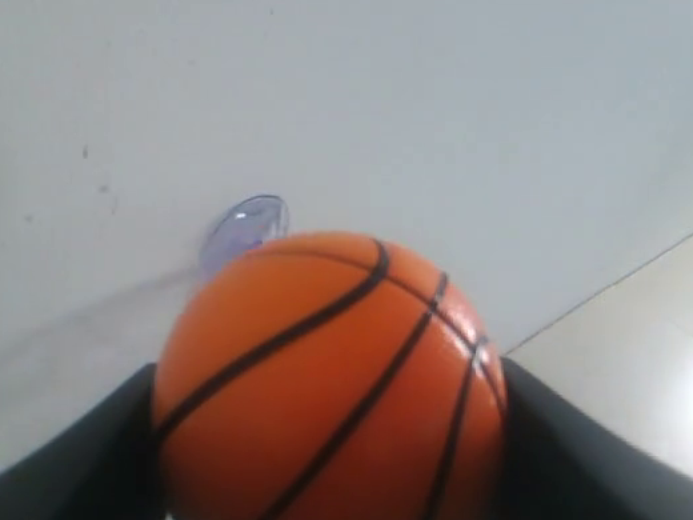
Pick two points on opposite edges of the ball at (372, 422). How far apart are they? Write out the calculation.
True size ≈ 5.2 cm
Endpoints: (154, 399), (501, 437)
Size in pixels = √((501 − 154)² + (437 − 399)²) = 349 px
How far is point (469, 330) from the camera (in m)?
0.099
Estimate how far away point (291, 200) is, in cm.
23.4
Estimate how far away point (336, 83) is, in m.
0.212
